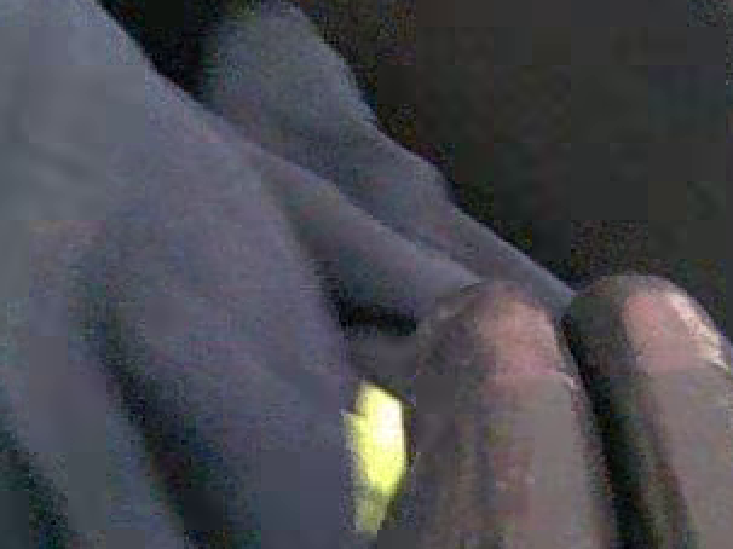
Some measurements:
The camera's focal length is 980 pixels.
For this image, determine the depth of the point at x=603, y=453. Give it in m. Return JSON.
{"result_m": 0.065}

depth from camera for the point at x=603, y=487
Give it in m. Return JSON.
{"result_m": 0.061}

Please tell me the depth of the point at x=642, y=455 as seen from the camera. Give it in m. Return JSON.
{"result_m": 0.061}

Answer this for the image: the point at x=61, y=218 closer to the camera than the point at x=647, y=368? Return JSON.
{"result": false}

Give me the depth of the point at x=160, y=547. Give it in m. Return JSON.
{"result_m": 0.106}

